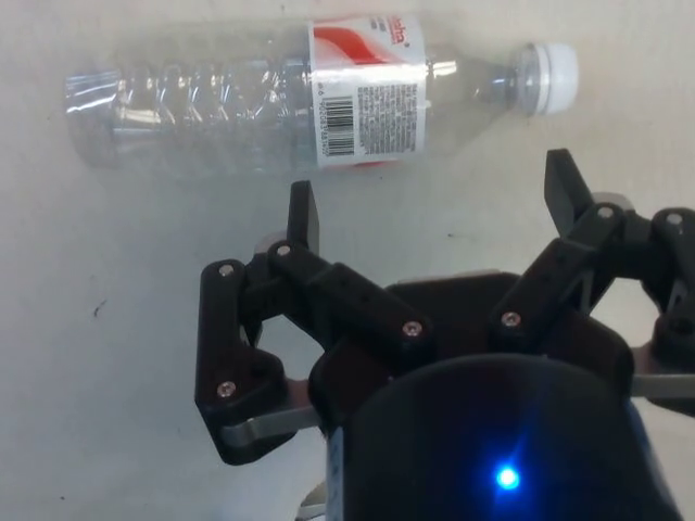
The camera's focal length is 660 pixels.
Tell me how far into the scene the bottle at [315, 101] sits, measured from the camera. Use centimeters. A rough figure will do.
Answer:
28 cm
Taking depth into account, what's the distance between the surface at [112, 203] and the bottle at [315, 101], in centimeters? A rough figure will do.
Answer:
16 cm
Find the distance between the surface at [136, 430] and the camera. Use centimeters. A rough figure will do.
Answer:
49 cm
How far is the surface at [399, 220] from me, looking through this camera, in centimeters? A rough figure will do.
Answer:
39 cm
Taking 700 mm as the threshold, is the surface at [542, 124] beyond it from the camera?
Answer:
no
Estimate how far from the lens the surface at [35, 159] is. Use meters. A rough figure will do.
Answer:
0.36 m
